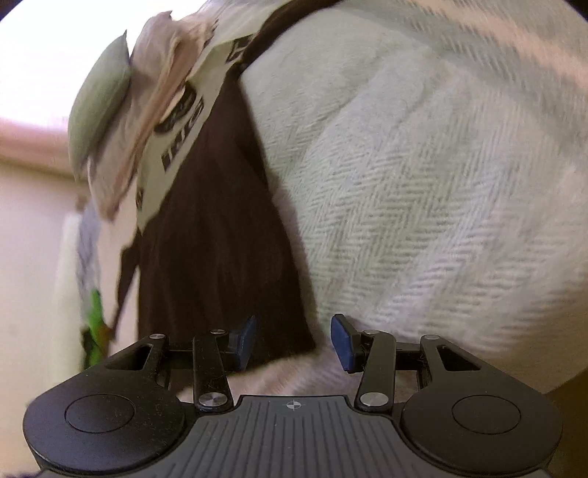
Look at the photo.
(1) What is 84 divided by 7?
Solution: 12
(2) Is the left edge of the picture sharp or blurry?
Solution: Blurry
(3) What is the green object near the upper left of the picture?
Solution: A pillow
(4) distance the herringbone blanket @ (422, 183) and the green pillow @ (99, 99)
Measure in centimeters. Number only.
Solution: 84.7
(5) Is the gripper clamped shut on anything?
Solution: No, its fingers are open with a gap between them.
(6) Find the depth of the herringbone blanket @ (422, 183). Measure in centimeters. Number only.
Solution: 13.5
